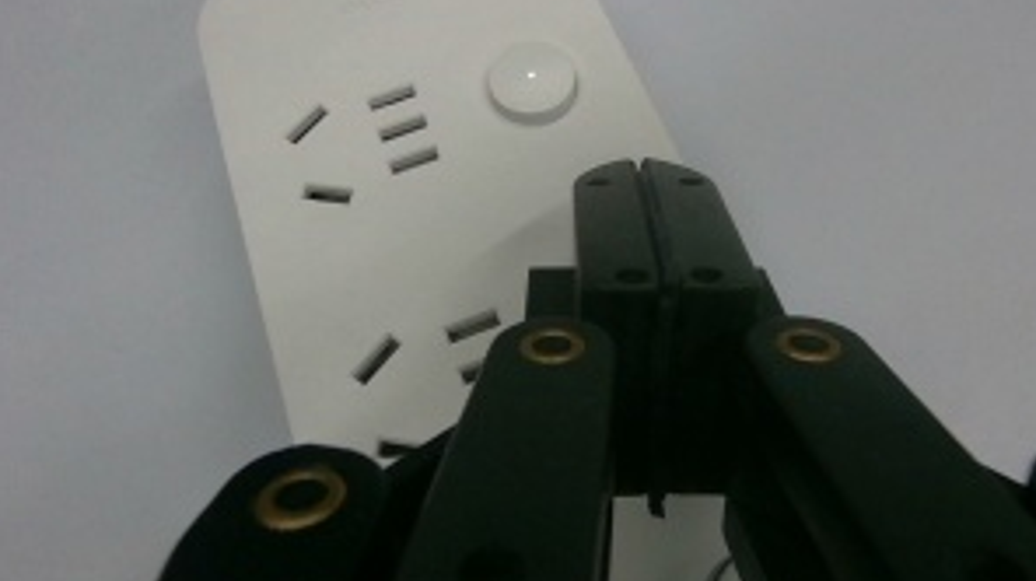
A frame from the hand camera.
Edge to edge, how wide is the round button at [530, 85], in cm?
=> 1.5
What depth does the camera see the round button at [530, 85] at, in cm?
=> 12.6
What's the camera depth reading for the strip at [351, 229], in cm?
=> 11.7
